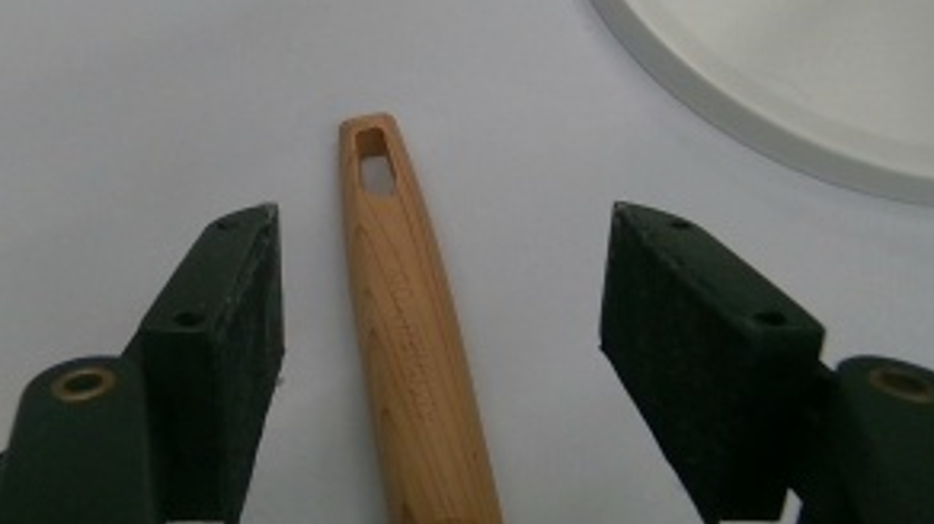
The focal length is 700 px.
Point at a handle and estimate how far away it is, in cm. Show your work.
Location: (411, 362)
Opposite edges: (365, 368), (462, 348)
Size in the image = sqrt((462 - 365)^2 + (368 - 348)^2) = 99 px
Real size: about 2.2 cm
Depth = focal length * real size / size in the image = 700 * 2.2 / 99 = 15.6 cm
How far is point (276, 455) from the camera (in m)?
0.16
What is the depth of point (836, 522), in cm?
6.1
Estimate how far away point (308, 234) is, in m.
0.18
